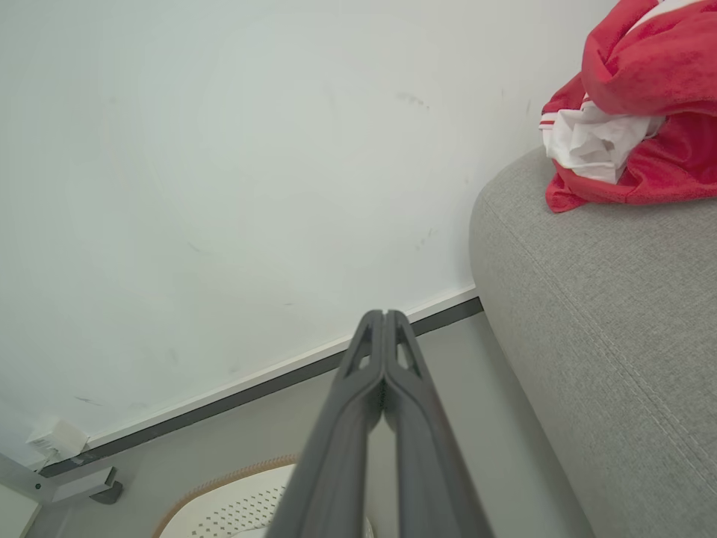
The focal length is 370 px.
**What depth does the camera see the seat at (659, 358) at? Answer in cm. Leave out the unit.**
19.0

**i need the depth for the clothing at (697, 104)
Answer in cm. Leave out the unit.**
19.5

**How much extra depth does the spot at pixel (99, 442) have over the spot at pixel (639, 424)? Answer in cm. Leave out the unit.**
71.4

